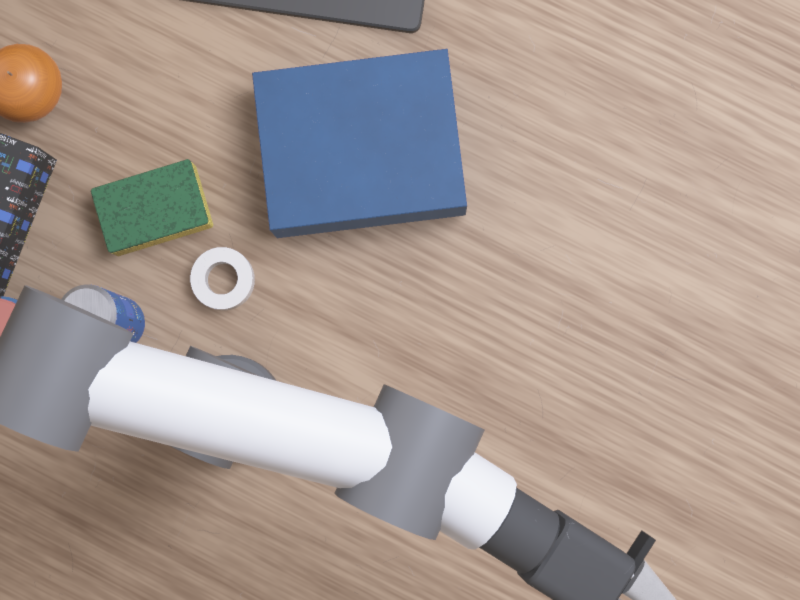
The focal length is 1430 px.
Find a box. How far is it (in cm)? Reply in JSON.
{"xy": [359, 143], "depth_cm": 133.4}
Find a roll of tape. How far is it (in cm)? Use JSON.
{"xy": [204, 271], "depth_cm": 137.3}
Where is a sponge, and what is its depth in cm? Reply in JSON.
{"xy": [151, 208], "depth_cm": 136.2}
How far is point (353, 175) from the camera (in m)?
1.331
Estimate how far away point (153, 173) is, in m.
1.365
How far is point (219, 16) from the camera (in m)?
1.412
